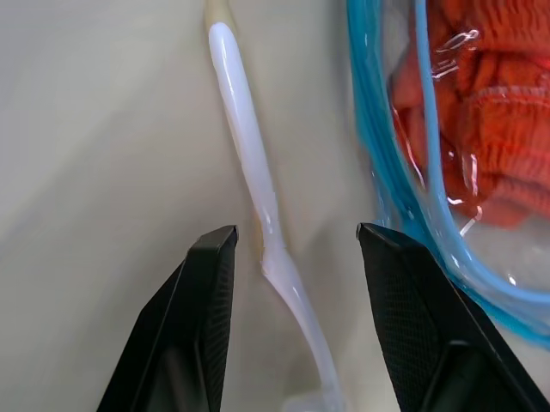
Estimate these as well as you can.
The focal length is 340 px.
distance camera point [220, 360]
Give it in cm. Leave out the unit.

7.3

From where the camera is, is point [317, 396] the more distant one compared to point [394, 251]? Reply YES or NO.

YES

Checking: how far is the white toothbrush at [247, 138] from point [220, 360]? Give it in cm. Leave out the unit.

6.5

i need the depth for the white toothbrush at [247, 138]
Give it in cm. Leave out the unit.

10.7

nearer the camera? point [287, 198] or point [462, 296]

point [462, 296]

